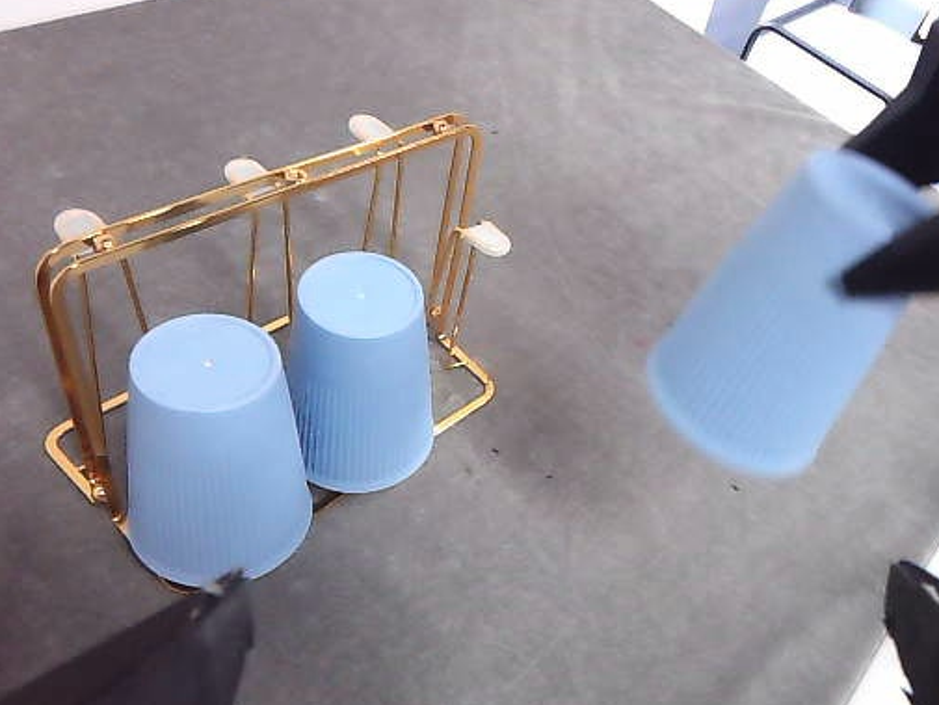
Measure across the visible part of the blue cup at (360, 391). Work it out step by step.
Real size ≈ 12.3 cm
Endpoints: (351, 251), (367, 489)
Size in the image = √((367 - 351)² + (489 - 251)²) = 239 px
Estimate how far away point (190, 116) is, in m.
0.665
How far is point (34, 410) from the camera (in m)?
0.474
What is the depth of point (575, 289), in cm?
66.1
